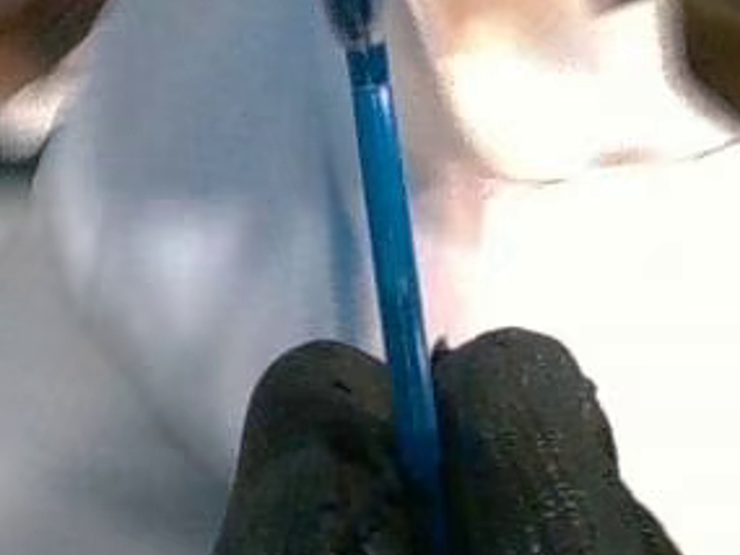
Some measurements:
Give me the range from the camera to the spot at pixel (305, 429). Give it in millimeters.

77

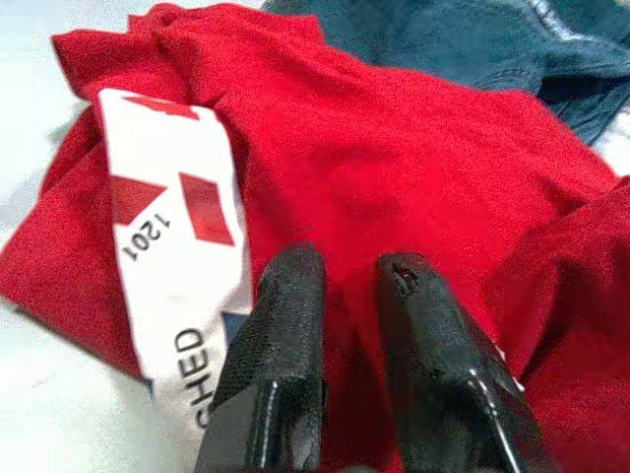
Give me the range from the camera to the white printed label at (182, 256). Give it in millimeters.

113

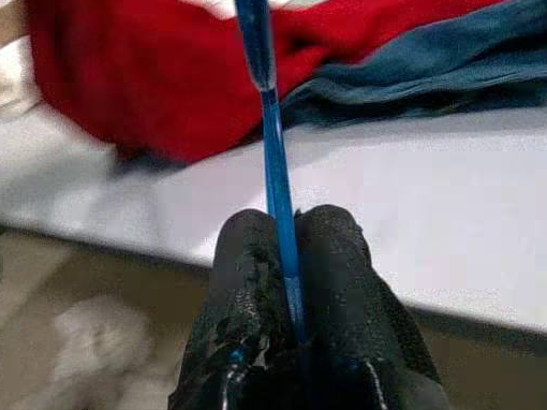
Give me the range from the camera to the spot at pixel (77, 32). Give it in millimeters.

234

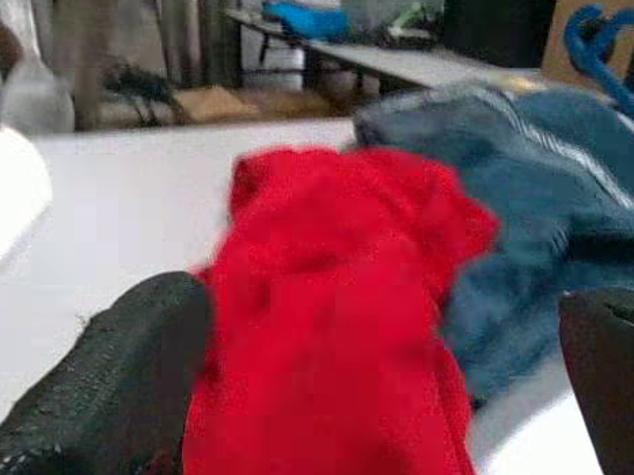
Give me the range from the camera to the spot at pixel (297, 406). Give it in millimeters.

178

